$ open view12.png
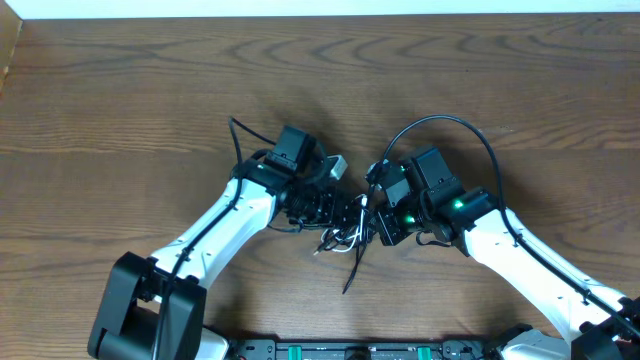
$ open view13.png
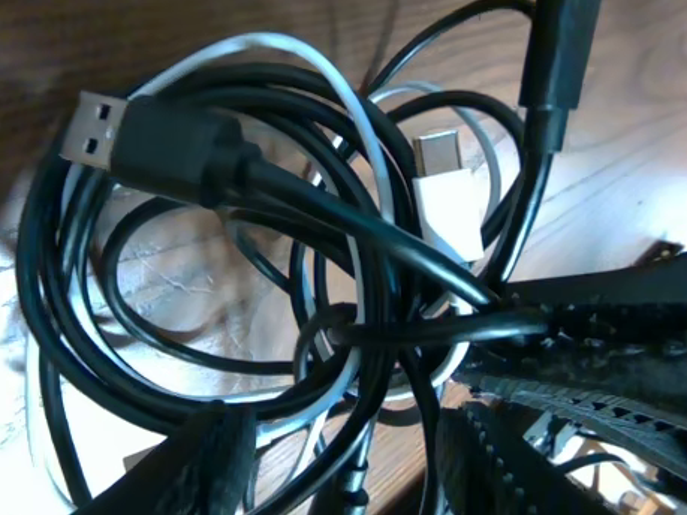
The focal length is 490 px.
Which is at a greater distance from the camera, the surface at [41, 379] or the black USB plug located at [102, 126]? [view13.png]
the surface at [41, 379]

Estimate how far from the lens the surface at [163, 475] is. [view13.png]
65 mm

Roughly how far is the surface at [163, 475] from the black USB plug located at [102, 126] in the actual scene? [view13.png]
68 mm

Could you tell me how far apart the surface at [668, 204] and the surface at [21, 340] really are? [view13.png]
538 mm

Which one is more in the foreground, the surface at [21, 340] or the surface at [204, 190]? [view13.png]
the surface at [204, 190]

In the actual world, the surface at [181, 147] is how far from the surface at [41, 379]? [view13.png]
76 mm

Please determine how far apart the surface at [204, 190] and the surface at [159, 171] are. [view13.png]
9 mm

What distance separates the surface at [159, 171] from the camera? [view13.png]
92 mm

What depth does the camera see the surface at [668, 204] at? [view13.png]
474 mm

